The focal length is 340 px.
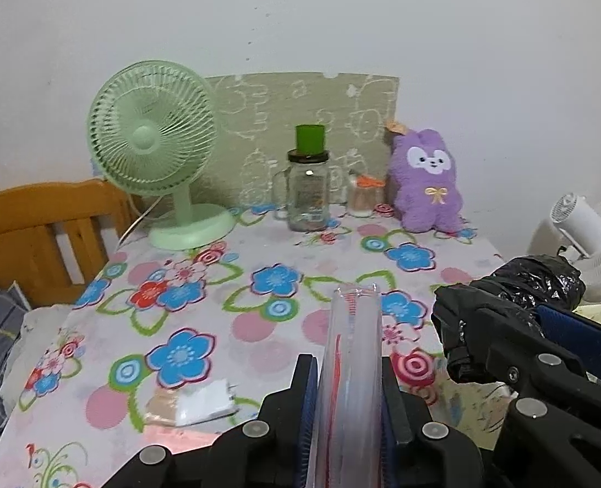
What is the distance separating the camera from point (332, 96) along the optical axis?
636 mm

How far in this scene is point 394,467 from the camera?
6.1cm

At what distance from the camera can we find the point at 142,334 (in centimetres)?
38.4

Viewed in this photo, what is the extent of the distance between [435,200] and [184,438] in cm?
54.4

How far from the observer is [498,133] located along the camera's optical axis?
2.156 feet

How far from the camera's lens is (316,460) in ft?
0.254

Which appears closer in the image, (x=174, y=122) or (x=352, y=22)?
(x=174, y=122)

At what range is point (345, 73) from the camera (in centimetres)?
61.3

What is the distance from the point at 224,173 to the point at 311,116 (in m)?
0.215

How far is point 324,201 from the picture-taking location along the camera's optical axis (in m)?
0.594

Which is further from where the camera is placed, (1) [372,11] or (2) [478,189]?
(2) [478,189]

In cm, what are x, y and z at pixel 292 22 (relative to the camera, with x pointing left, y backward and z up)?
(2.8, -56.2, 43.4)

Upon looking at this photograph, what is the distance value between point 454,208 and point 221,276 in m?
0.435

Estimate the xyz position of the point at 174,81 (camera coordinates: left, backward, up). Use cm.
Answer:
(18.1, -41.6, 23.0)

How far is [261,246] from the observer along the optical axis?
0.573 meters

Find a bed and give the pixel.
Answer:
(33, 209)

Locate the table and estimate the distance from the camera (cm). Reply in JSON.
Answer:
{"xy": [249, 310], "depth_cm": 42.2}

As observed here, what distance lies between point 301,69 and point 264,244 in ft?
1.152

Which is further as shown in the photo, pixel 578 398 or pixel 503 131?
pixel 503 131
